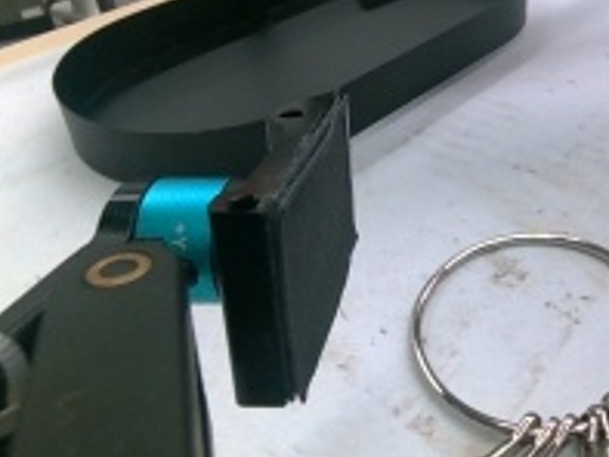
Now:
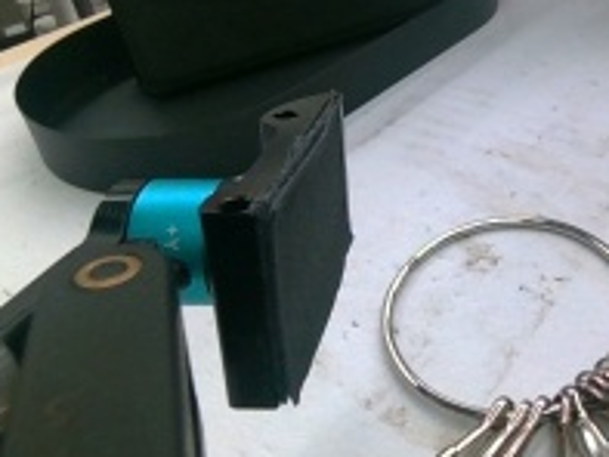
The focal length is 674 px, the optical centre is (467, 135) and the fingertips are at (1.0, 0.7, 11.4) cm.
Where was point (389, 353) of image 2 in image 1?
[417, 361]
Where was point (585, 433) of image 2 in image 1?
out of view
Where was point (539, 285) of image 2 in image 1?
[565, 303]
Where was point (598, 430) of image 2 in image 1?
out of view
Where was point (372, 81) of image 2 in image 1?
[400, 90]
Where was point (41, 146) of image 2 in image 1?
[74, 135]
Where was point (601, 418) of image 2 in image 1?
out of view
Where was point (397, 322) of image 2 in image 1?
[425, 332]
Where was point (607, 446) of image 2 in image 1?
out of view
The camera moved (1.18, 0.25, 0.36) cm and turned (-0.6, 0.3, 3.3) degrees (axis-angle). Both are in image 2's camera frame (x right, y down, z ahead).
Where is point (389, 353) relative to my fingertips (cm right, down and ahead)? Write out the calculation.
Match in image 1: (417, 361)
Lens distortion: small
With the camera's turn undone = (417, 361) rotated by (0.6, -0.3, -3.3) degrees = (426, 356)
Parallax in x = 426 - 389 = 37 px
Pixels from centre = 426 - 467 = -41 px
Depth = (focal length * move right - pixels from centre * move ahead) / parallax = (674 * 1.18 - (-41) * 0.36) / 37 = (795.32 - (-14.76)) / 37 = 810.08 / 37 = 21.9 cm
Right of the camera = (x - centre x) * depth / focal length = (389 - 467) * 21.9 / 674 = -2.5 cm
Down from the camera = (y - centre y) * depth / focal length = (353 - 135) * 21.9 / 674 = 7.1 cm
Offset = (right, down, depth) - fingertips = (-2.5, 7.1, 21.9) - (1.0, 0.7, 11.4) = (-3.5, 6.4, 10.5) cm
If I closed now, would that point be between the fingertips? no
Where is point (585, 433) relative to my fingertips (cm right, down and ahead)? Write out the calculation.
Match in image 1: out of view, so can't triangulate
Estimated depth ≈ 17.7 cm
Right of the camera = (x - centre x) * depth / focal length = (585 - 467) * 17.7 / 674 = 3.1 cm
Down from the camera = (y - centre y) * depth / focal length = (433 - 135) * 17.7 / 674 = 7.8 cm
Offset = (right, down, depth) - fingertips = (3.1, 7.8, 17.7) - (1.0, 0.7, 11.4) = (2.1, 7.1, 6.3) cm
If I closed now, would that point be between the fingertips? no
